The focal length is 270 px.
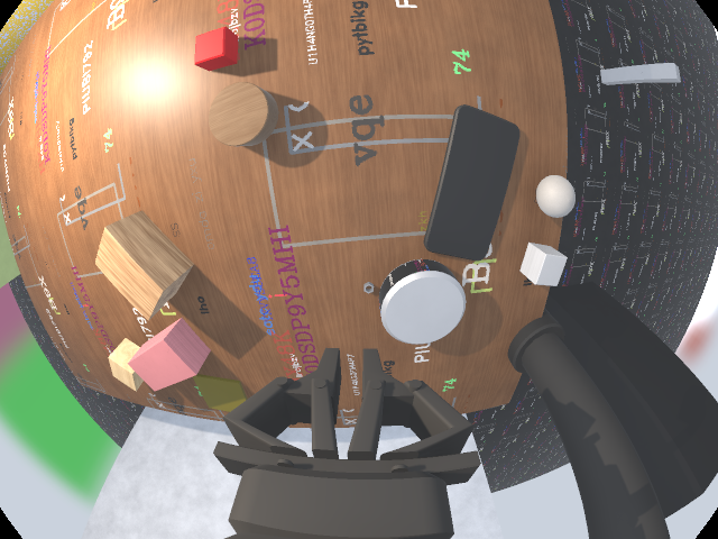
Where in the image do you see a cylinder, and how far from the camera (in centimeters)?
(242, 115), 17.4 centimeters

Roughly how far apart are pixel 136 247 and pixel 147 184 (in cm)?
7.5

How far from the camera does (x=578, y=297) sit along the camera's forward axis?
3.610 feet

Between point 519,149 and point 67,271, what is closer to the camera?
point 519,149

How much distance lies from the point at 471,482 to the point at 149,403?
73.5 cm

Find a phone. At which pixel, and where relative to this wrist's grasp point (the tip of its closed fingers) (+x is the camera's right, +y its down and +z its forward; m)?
[471,184], offset (0.106, -0.122, 0.099)

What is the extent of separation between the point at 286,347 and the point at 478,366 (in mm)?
258

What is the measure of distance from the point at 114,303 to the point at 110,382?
0.950 ft

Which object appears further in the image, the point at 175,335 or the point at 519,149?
the point at 175,335

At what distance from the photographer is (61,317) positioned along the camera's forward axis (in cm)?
30.6

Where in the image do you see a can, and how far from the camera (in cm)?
(421, 302), 24.1 cm

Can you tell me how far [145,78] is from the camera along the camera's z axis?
6.58 inches

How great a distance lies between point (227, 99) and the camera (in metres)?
0.17

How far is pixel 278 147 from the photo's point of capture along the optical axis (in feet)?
0.70

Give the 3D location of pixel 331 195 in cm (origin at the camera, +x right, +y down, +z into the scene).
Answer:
(-2.5, -6.6, 23.4)

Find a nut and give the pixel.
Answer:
[368, 284]

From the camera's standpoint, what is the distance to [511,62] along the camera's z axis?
0.17 meters

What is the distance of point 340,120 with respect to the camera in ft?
0.67

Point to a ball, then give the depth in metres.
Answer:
(555, 195), 0.194 metres

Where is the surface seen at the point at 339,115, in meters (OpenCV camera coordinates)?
(-0.017, -0.132, 0.203)

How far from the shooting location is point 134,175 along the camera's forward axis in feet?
0.70

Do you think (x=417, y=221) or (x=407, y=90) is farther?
(x=417, y=221)

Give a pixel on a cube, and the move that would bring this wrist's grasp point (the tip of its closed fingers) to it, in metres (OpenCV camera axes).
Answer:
[543,264], offset (0.190, -0.050, 0.104)
